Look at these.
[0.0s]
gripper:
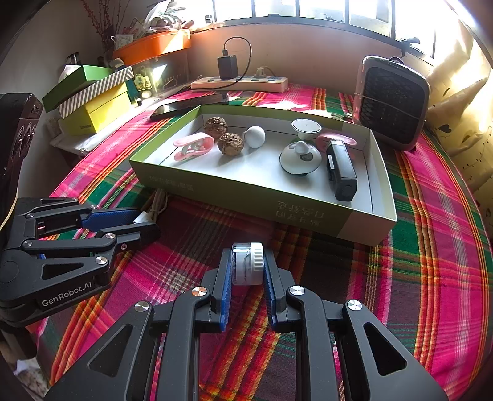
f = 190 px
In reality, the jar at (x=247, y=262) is 0.02 m wide.
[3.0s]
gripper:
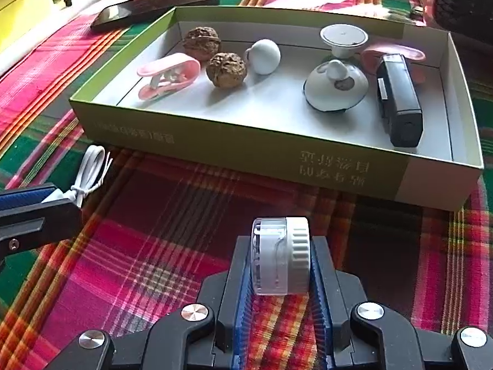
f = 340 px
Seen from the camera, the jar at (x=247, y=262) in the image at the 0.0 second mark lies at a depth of 0.10 m.
